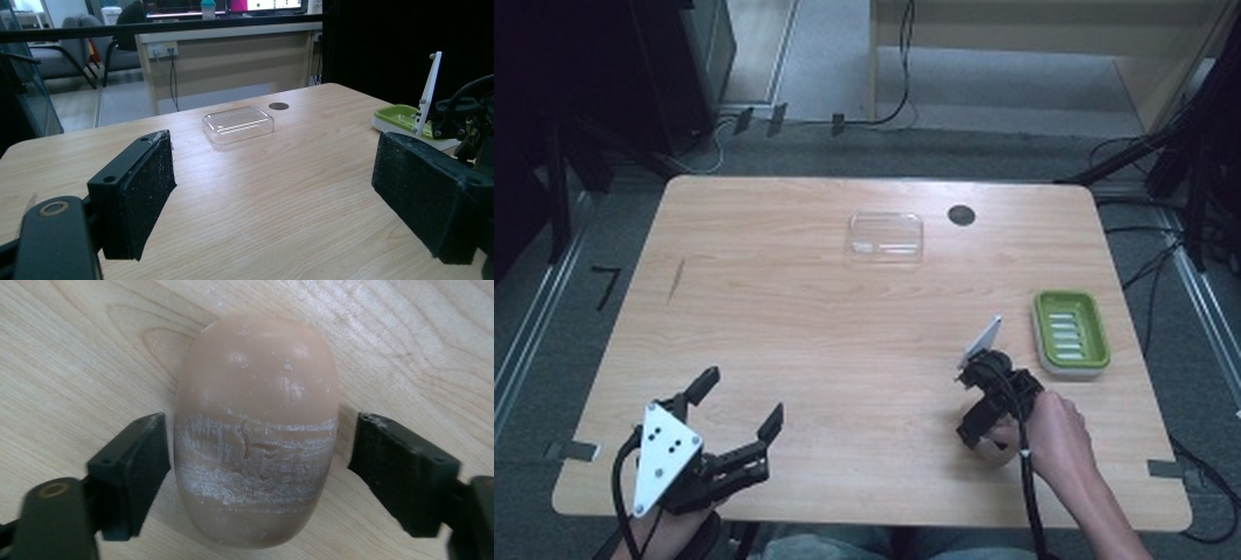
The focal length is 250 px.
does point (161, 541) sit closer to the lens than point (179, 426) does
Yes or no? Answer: No.
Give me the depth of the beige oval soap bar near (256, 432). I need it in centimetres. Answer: 7.4 cm.
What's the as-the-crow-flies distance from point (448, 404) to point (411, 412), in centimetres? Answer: 1.4 cm.
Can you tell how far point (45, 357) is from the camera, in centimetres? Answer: 10.1 cm.
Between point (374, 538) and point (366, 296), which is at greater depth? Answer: Point (374, 538).
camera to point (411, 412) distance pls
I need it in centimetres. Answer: 10.3 cm.
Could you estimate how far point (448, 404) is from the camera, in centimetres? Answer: 10.1 cm.
